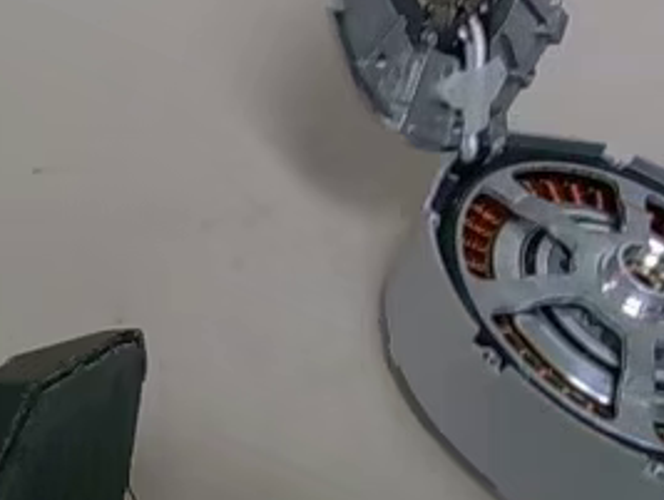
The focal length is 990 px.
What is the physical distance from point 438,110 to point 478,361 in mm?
53

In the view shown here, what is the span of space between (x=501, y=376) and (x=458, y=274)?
0.070 feet

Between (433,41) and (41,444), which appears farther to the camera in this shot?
(433,41)

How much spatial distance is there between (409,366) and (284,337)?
2.4cm

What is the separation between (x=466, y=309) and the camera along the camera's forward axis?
17.2 centimetres

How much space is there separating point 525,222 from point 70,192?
0.089 meters

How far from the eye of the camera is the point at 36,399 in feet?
0.258

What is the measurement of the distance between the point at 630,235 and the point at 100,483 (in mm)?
146

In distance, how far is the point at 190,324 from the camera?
0.562 feet

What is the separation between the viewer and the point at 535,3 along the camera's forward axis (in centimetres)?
20.9

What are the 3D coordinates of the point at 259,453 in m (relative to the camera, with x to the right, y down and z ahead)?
(-0.011, 0.033, 0.158)

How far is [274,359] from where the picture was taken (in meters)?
0.173

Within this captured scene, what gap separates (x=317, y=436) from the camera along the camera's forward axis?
16.6 centimetres

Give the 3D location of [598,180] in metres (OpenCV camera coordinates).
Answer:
(0.059, -0.015, 0.217)

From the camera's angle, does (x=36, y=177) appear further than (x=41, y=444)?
Yes

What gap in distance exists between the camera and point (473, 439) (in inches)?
6.84

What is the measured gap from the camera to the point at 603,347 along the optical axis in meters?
0.181

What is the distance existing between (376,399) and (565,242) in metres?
0.052

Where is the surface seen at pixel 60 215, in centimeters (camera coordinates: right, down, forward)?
(-4.8, -0.6, 17.6)

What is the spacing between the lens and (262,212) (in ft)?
0.649
